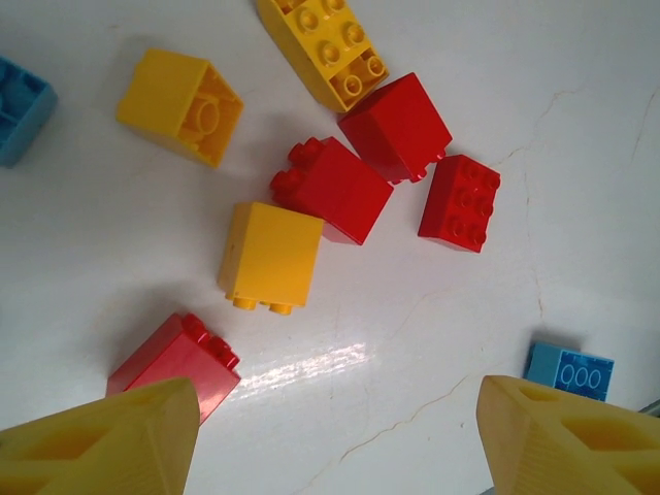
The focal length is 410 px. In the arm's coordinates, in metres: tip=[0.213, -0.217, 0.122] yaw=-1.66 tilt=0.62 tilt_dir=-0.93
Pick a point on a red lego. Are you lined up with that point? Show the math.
Red lego: pixel (175, 356)
Spot straight below the gripper: (228, 313)
Error right in the picture ≈ -0.026 m
Error up in the picture ≈ -0.007 m
Picture right, in the arm's axes = (cos(yaw), sin(yaw)) = (cos(-1.66), sin(-1.66)) = (-0.089, -0.996)
Picture up, in the arm's axes = (-sin(yaw), cos(yaw)) = (0.996, -0.089)
Move = error right × picture right + error up × picture up = -0.026 × (-0.089, -0.996) + (-0.007) × (0.996, -0.089) = (-0.005, 0.027) m
New position = tip + move = (0.213, -0.217) + (-0.005, 0.027) = (0.208, -0.190) m
Length of the move = √((-0.005)² + 0.027²) = 0.027 m
Lined up (within 0.02 m)? 0.027 ≥ 0.02, so no
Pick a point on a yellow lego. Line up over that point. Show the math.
Yellow lego: pixel (325, 46)
Spot straight below the gripper: (228, 313)
Error right in the picture ≈ 0.039 m
Error up in the picture ≈ 0.117 m
Picture right, in the arm's axes = (cos(yaw), sin(yaw)) = (cos(-1.66), sin(-1.66)) = (-0.089, -0.996)
Picture up, in the arm's axes = (-sin(yaw), cos(yaw)) = (0.996, -0.089)
Move = error right × picture right + error up × picture up = 0.039 × (-0.089, -0.996) + 0.117 × (0.996, -0.089) = (0.113, -0.049) m
New position = tip + move = (0.213, -0.217) + (0.113, -0.049) = (0.326, -0.266) m
Length of the move = √(0.113² + (-0.049)²) = 0.123 m
Lined up before moving (within 0.02 m)? 0.123 ≥ 0.02, so no
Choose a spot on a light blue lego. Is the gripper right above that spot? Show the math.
Light blue lego: pixel (19, 122)
Spot straight below the gripper: (228, 313)
Error right in the picture ≈ -0.072 m
Error up in the picture ≈ 0.076 m
Picture right, in the arm's axes = (cos(yaw), sin(yaw)) = (cos(-1.66), sin(-1.66)) = (-0.089, -0.996)
Picture up, in the arm's axes = (-sin(yaw), cos(yaw)) = (0.996, -0.089)
Move = error right × picture right + error up × picture up = -0.072 × (-0.089, -0.996) + 0.076 × (0.996, -0.089) = (0.082, 0.065) m
New position = tip + move = (0.213, -0.217) + (0.082, 0.065) = (0.295, -0.152) m
Length of the move = √(0.082² + 0.065²) = 0.105 m
Lined up (within 0.02 m)? 0.105 ≥ 0.02, so no
